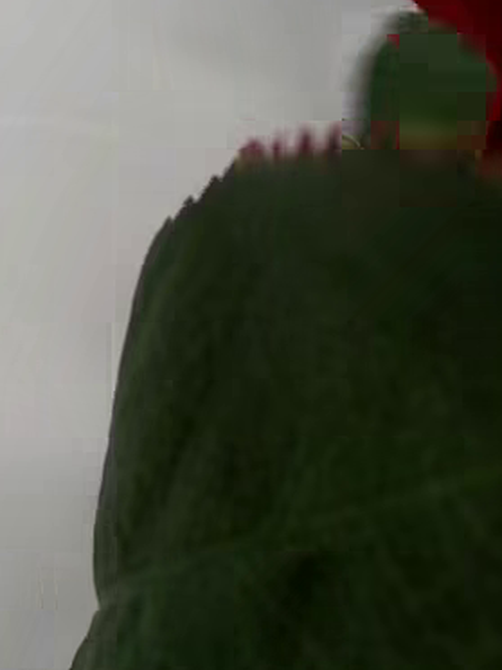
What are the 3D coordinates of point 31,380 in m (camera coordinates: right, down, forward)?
(-0.058, 0.012, 0.182)

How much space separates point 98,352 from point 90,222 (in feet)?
0.114

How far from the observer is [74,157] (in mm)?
177

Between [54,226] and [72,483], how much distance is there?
0.232 ft

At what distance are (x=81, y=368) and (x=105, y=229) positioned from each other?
0.124 ft

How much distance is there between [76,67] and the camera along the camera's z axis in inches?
6.83

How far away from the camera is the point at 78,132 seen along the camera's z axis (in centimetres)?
17.6

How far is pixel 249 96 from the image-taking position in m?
0.195

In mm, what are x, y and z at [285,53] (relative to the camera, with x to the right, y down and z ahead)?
(9, -79, 197)

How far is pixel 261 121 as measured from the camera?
0.198 metres

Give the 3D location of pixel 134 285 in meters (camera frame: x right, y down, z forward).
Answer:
(-0.032, -0.013, 0.190)

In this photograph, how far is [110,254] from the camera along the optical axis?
18.6cm

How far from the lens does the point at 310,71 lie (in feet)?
0.661

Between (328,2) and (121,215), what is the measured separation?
0.281 ft

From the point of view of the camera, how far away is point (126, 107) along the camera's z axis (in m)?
0.181

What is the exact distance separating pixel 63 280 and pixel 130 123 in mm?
45

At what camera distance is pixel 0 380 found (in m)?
0.179
